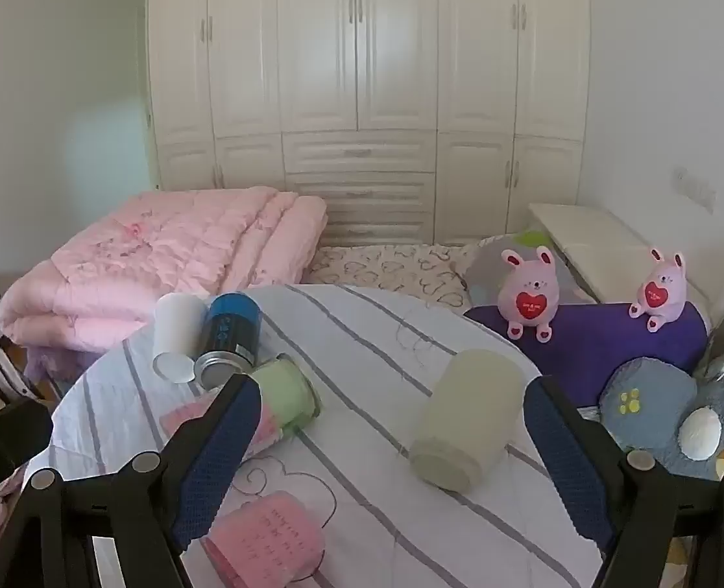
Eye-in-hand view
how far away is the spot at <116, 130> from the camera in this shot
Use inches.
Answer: 106.5 inches
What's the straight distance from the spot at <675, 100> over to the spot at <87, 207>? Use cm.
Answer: 357.1 centimeters
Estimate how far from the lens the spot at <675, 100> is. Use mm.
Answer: 947 millimeters
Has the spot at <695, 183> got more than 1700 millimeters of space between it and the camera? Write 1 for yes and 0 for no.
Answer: 0
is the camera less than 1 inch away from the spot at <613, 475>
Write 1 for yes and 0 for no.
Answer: 0
